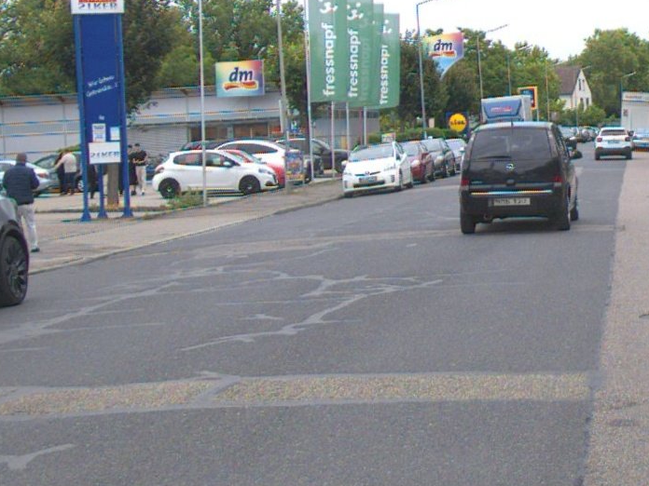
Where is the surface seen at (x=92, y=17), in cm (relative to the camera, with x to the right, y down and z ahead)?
(-572, -541, 3864)

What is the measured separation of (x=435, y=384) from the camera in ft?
29.9

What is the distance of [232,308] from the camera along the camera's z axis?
46.1ft

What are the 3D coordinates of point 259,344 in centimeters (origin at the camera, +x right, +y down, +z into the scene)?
(-47, 71, 1146)

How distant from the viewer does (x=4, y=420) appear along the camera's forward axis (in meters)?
9.09

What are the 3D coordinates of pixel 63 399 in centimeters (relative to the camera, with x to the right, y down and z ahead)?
(-153, 88, 946)

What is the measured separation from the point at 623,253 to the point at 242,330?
717 cm

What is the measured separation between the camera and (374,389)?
29.6ft

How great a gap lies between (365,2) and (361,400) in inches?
1961

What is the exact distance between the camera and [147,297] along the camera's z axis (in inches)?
639

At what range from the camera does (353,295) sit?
1464 cm

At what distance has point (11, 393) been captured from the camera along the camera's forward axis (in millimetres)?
10073

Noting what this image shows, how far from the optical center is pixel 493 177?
21972 millimetres

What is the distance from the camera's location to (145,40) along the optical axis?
42.7 meters

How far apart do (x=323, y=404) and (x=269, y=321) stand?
159 inches
